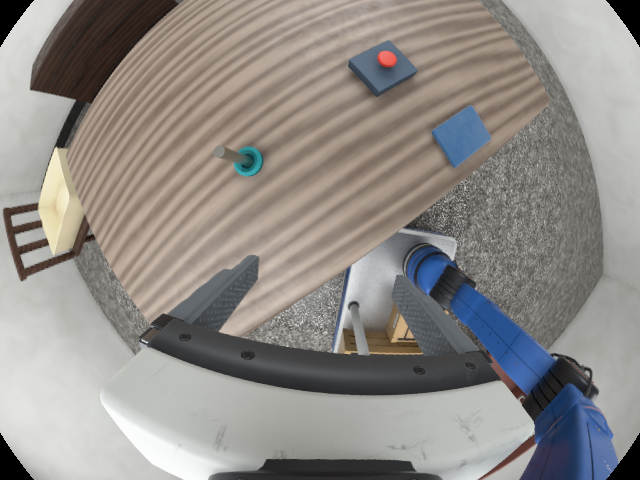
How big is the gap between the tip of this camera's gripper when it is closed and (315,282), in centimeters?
35.2

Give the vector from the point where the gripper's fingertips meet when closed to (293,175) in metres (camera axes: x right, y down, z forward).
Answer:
(-0.067, -0.182, 0.292)

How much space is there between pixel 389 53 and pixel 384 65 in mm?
37

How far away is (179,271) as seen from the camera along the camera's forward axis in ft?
1.835

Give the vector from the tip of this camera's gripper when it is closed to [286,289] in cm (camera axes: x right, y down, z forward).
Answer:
(-9.1, 9.0, 35.2)

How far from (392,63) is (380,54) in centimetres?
3.4

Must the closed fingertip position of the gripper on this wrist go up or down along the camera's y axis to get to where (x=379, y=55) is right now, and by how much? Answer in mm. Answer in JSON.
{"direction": "up", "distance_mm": 443}

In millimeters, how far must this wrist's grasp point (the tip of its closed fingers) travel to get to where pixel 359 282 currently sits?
888

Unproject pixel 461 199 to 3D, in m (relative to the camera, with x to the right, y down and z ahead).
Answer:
(0.893, -0.256, 1.212)

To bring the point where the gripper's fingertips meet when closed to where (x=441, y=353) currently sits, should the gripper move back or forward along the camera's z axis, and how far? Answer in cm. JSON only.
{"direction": "back", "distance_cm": 10.3}

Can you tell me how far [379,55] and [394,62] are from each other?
3.7 cm

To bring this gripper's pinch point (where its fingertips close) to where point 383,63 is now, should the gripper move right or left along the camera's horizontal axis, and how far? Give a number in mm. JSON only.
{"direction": "right", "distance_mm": 133}

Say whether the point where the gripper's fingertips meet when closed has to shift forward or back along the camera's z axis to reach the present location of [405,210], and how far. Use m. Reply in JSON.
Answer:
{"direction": "forward", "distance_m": 0.300}

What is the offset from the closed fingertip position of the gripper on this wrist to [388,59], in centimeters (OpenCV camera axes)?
(14.5, -43.4, 16.4)

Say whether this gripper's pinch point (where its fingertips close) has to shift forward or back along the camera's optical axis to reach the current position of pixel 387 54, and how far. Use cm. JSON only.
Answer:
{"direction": "forward", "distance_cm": 16.1}

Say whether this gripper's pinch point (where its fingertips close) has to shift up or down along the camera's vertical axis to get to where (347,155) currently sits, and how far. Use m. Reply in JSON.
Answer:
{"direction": "up", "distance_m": 0.227}

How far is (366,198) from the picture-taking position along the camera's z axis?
50.3cm

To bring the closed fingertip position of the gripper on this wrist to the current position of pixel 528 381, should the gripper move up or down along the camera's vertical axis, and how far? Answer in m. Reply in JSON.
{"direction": "down", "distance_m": 0.222}

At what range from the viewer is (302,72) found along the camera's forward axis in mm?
440

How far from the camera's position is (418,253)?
35.89 inches
